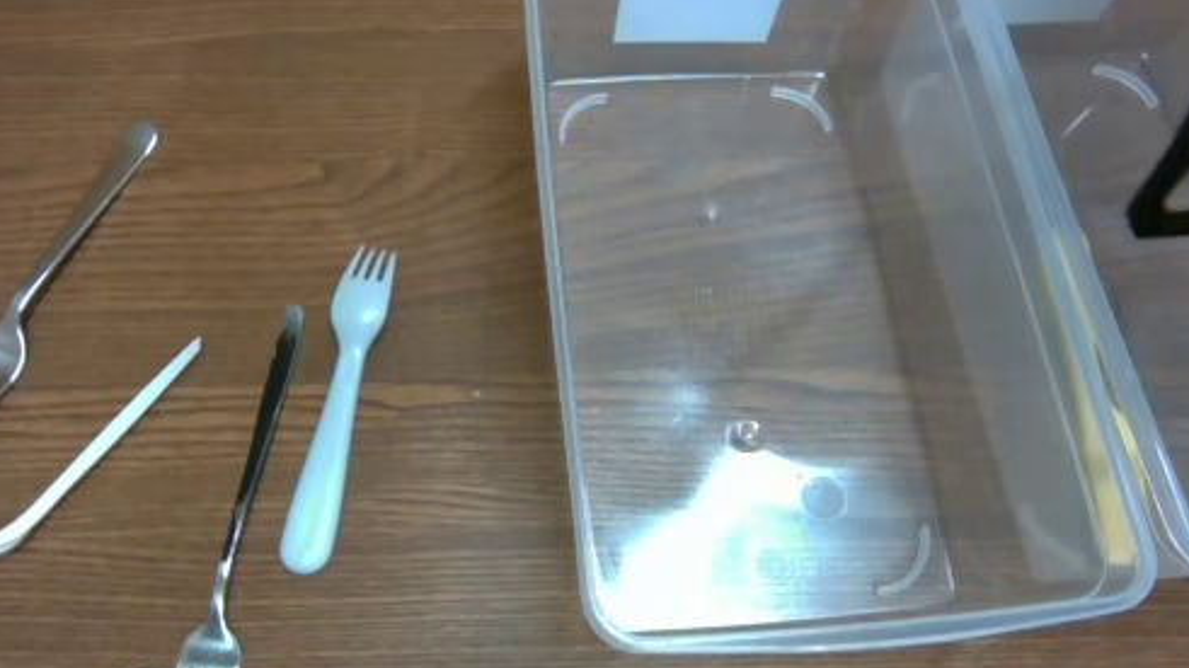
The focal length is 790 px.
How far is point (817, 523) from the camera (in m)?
0.35
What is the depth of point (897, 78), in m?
0.38
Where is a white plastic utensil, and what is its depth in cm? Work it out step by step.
Pixel: (359, 306)
Edges: (300, 571), (373, 250)
Size in pixels = √((373 - 300)² + (571 - 250)²) = 329 px
Actual size ≈ 15.5 cm
Depth = focal length · actual size / size in pixels = 790 · 15.5 / 329 = 37.2 cm
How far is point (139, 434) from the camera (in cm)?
34.6
